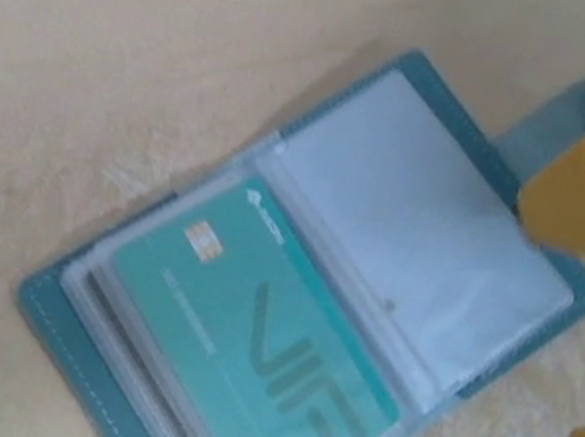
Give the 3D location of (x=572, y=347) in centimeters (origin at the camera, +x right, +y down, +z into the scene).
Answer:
(10.0, 4.6, 29.5)

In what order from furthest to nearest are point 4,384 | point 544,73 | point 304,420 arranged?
1. point 544,73
2. point 304,420
3. point 4,384

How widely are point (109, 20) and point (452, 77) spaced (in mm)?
135

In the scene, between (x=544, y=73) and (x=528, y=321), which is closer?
(x=528, y=321)

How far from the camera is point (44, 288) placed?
8.41 inches

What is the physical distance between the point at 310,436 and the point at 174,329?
0.164 ft

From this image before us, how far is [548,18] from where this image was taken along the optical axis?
33.8 centimetres

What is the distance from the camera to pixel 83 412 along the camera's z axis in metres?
0.213

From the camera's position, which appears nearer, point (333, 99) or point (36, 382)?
point (36, 382)

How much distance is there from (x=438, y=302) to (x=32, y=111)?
14.2cm

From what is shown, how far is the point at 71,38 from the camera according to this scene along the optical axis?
0.242 metres

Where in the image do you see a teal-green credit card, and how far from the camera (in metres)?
[257, 337], 0.228 metres

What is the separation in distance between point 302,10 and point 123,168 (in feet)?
0.313

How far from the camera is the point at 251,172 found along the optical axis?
0.247 metres

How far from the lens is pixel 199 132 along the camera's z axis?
253 millimetres

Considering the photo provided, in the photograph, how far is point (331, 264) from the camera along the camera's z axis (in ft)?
0.815

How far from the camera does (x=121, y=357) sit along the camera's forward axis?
214 mm

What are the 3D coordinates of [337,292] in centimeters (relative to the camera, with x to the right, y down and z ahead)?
(1.3, 2.3, 24.6)
